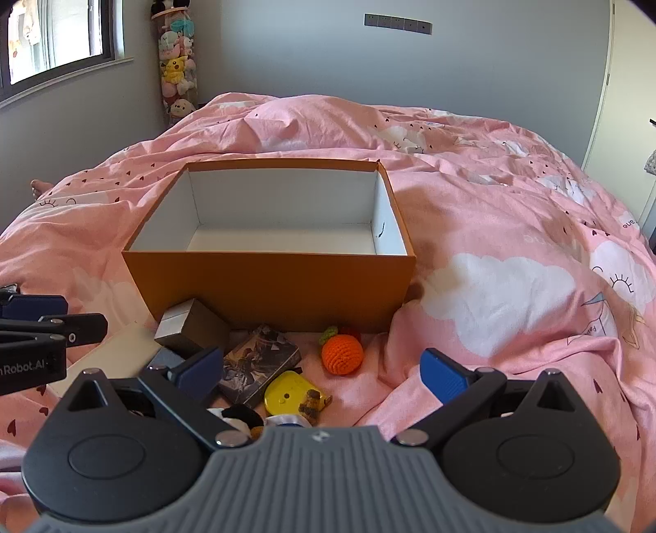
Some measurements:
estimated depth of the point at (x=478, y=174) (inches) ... 26.0
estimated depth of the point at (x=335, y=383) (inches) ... 11.6
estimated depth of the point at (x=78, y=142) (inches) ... 44.6
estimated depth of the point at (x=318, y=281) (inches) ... 11.7
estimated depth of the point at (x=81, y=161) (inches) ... 46.9
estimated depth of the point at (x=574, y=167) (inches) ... 34.6
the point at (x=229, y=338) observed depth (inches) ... 13.6
